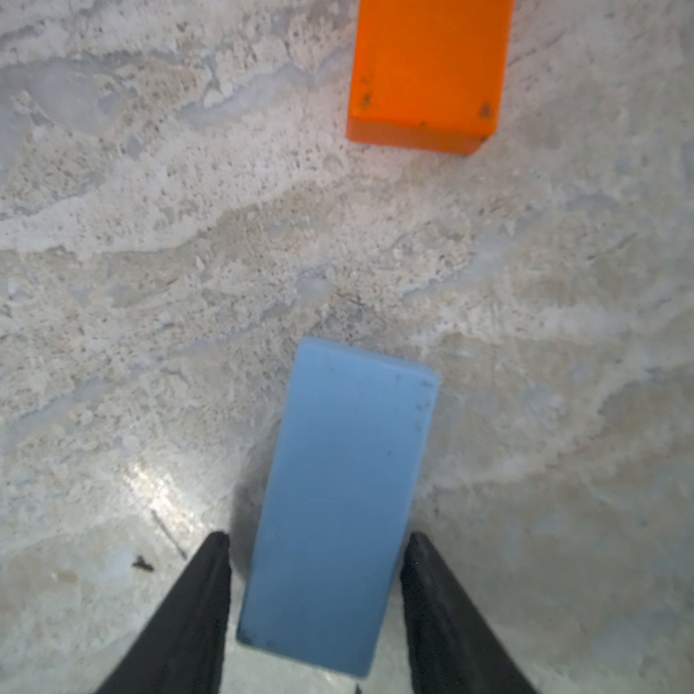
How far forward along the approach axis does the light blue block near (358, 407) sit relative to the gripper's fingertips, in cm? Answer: 0.6
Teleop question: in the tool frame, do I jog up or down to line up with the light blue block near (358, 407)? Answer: up
